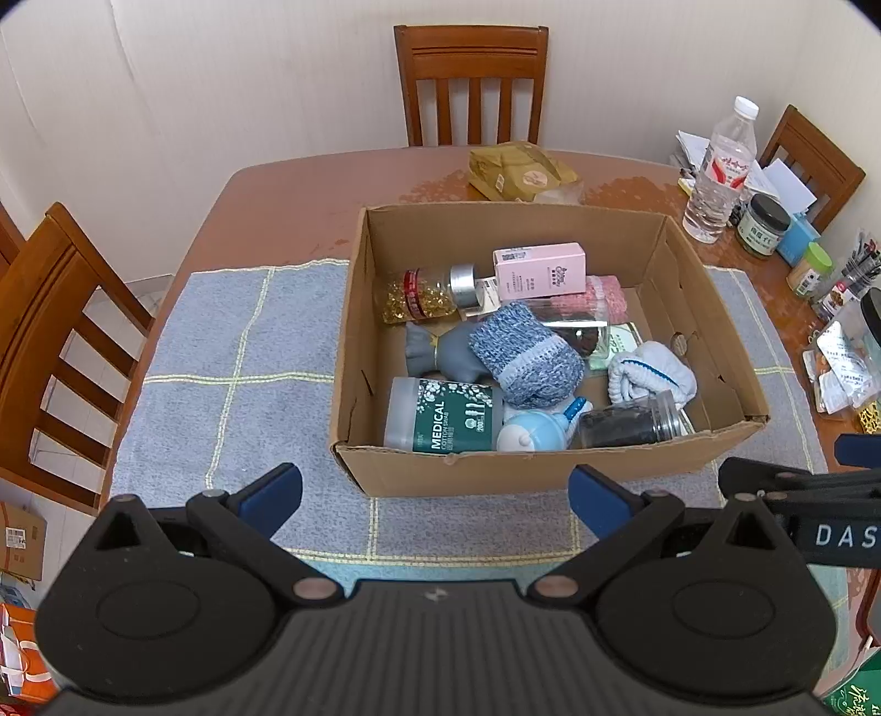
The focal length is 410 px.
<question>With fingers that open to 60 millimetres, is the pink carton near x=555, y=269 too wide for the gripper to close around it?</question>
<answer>Nope.</answer>
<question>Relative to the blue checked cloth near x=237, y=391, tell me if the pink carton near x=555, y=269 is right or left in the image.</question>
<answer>Right.</answer>
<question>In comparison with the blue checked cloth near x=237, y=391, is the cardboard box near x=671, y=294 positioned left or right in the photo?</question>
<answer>Right.</answer>
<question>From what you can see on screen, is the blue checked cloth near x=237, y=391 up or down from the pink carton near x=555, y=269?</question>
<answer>Down.</answer>
